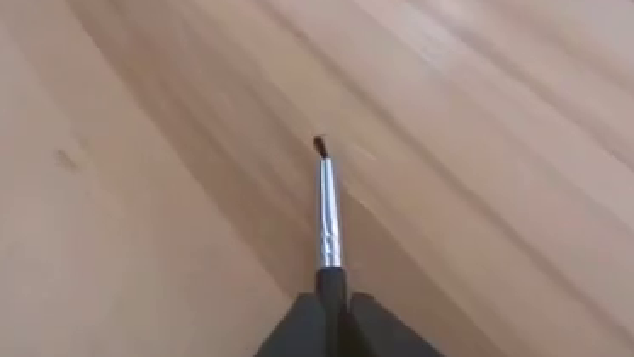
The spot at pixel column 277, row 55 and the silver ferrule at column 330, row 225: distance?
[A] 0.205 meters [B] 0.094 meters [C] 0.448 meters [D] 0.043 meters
[D] 0.043 meters
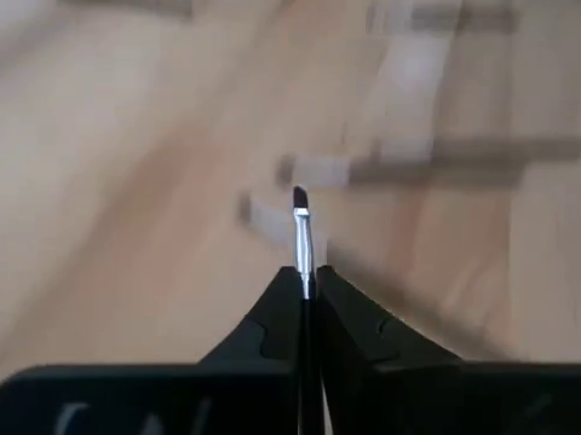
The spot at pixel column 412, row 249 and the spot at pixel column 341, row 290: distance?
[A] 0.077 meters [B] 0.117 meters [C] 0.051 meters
[B] 0.117 meters
